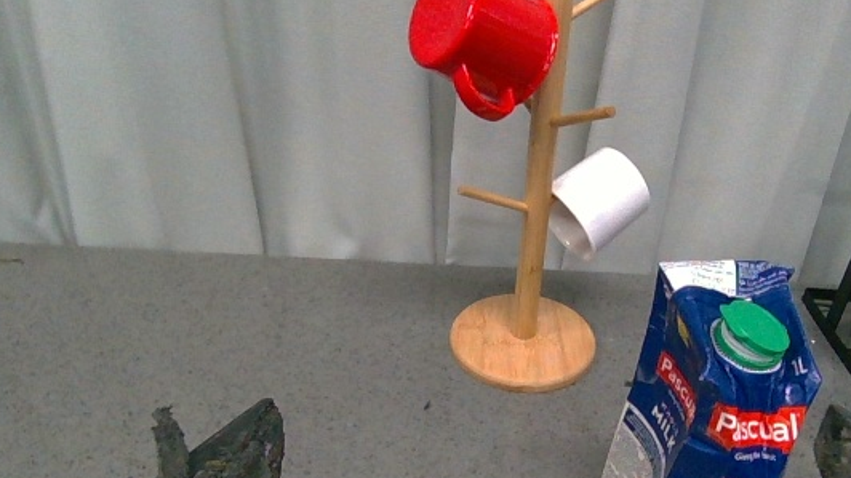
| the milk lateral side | right |
